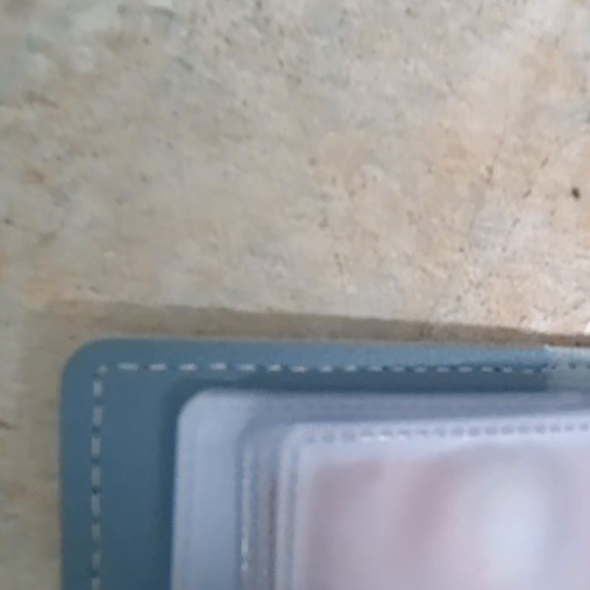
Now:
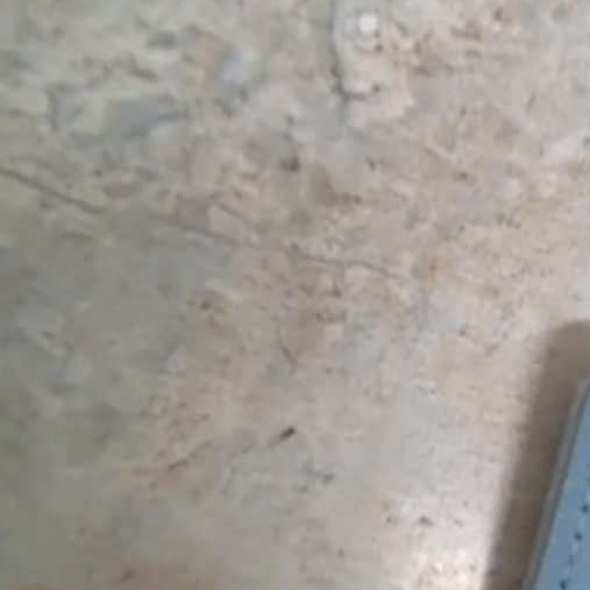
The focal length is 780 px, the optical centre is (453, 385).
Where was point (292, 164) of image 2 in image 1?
out of view
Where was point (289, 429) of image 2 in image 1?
out of view
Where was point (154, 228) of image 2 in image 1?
out of view
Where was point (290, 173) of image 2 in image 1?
out of view
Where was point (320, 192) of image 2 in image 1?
out of view
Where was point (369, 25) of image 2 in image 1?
out of view
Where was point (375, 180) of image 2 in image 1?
out of view
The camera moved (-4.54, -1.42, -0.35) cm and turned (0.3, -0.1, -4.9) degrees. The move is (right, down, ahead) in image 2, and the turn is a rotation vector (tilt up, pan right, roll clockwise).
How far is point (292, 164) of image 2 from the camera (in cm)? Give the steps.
Match in image 1: out of view, so can't triangulate
Depth by eye ~ 7.5 cm
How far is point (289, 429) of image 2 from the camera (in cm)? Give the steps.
Match in image 1: out of view, so can't triangulate
Depth by eye ~ 8.0 cm
